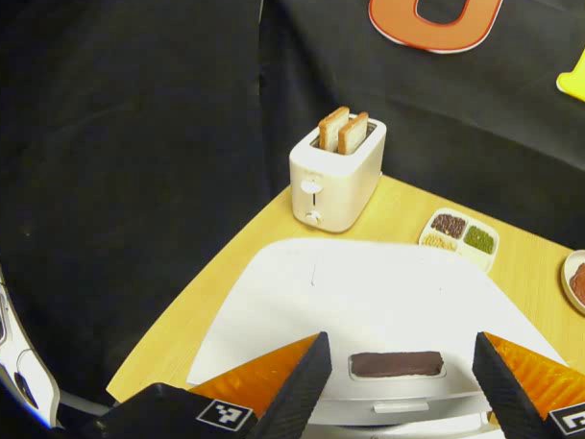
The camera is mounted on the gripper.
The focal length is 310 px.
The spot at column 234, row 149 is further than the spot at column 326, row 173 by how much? 35.1cm
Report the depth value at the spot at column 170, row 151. 68.8cm
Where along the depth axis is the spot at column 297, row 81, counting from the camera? 68.9cm
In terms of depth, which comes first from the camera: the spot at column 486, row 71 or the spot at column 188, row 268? the spot at column 486, row 71
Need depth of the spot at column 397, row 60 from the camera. 52.8cm
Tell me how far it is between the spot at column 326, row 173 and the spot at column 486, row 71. 39.3cm
